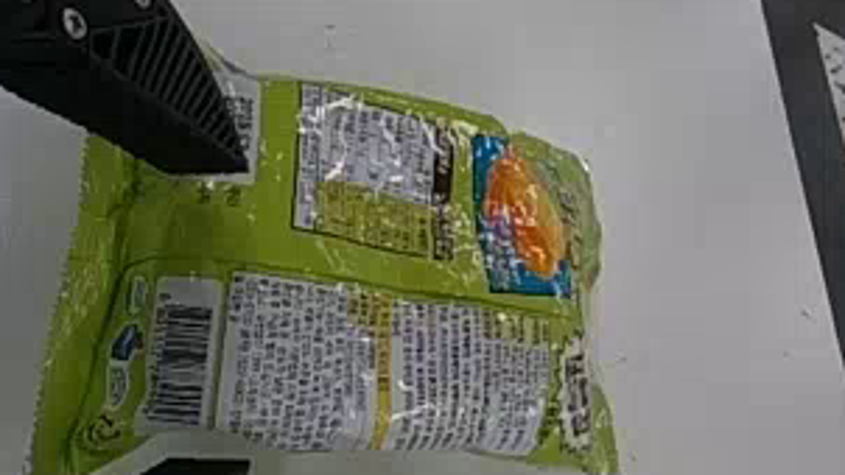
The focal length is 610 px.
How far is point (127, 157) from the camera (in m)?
0.21
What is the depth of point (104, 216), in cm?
20.0
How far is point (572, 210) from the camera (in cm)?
29.3
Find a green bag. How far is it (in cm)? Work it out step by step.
Position in the image: (325, 303)
Edges: (317, 86), (322, 449)
Span in pixels = sqrt((322 - 317)^2 + (449 - 86)^2) = 363 px
Real span: about 13.1 cm
Distance from the camera = focal length * real span / span in pixels = 610 * 13.1 / 363 = 22.0 cm
